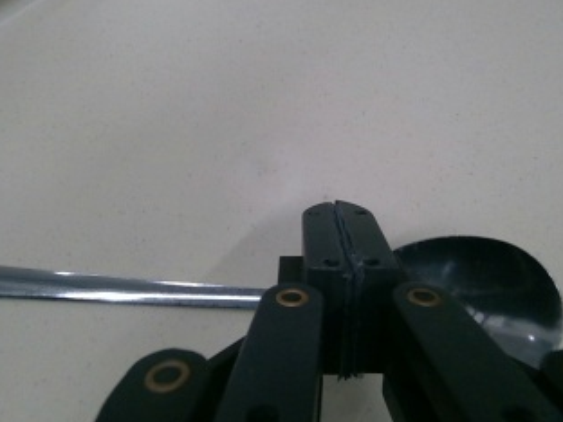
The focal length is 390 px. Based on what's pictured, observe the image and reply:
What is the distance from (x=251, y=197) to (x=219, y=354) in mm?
64

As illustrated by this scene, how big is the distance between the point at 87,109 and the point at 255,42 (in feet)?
0.22

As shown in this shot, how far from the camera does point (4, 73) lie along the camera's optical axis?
14.9 centimetres

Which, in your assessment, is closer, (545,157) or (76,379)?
(76,379)

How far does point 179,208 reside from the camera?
0.12m

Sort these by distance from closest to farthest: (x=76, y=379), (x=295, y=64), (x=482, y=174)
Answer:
(x=76, y=379) → (x=482, y=174) → (x=295, y=64)

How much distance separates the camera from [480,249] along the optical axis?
87 mm

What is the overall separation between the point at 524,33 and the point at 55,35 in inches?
7.25

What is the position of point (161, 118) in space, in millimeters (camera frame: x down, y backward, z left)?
(-33, -139, 42)

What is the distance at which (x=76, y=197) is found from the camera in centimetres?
12.7

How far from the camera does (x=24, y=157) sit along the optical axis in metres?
0.13

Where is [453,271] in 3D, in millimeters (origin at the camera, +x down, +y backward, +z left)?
(14, -88, -40)

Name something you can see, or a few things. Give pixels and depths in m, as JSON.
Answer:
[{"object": "metal spoon", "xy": [470, 285], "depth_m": 0.087}]

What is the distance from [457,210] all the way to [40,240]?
129mm

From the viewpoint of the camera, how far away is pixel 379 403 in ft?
0.27

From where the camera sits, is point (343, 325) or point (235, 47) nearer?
point (343, 325)

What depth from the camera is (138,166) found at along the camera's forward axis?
0.13m

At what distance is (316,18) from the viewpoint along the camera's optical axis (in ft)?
0.51
